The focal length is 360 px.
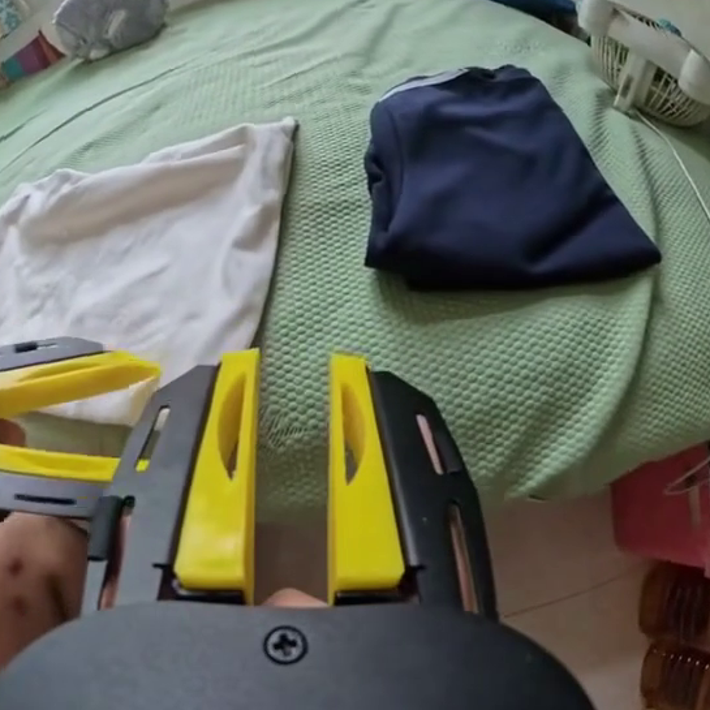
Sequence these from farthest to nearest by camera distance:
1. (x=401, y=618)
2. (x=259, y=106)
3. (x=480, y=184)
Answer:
(x=259, y=106)
(x=480, y=184)
(x=401, y=618)

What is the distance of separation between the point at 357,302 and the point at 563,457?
0.219 m

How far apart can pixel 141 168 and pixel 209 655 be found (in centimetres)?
52.6

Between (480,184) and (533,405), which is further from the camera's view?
(480,184)

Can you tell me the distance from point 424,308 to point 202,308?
0.194m

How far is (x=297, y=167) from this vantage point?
14.71 inches

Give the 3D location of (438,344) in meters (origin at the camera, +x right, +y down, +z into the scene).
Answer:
(0.068, -0.009, 0.293)

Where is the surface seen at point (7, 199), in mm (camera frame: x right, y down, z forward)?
(-663, -319, 461)

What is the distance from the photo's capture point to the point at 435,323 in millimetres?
301

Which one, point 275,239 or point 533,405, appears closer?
point 533,405

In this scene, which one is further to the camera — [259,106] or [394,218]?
[259,106]

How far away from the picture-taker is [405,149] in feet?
1.092

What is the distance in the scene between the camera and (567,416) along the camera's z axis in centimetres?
27.9

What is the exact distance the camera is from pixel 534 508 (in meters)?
0.715

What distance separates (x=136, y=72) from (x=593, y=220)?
1.059 meters

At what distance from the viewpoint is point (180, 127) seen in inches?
17.83

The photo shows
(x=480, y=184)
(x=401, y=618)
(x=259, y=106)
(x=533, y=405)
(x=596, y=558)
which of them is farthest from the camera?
(x=596, y=558)

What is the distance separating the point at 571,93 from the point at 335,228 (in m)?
0.456

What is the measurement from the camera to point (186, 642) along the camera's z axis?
0.040 meters

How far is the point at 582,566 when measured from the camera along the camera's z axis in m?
0.654

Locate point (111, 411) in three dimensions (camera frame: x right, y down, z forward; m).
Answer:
(-0.210, 0.048, 0.266)

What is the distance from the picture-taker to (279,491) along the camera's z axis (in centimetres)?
28.4

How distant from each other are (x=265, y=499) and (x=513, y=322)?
25.5cm
